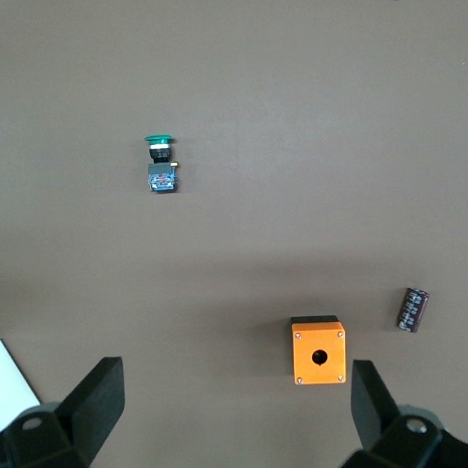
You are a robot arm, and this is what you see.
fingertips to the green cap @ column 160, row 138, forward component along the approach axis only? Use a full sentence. Projected onto the approach axis, the distance from the fingertips to the green cap @ column 160, row 138 comes to 40.3 centimeters.
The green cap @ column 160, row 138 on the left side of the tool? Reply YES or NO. YES
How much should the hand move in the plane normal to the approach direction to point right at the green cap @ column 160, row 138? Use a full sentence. It's 13.5 centimeters left and 14.0 centimeters up in the gripper's frame.
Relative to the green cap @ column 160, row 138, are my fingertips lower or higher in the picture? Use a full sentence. In the picture, the fingertips appear lower than the green cap @ column 160, row 138.
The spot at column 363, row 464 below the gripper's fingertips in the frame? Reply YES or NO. YES.
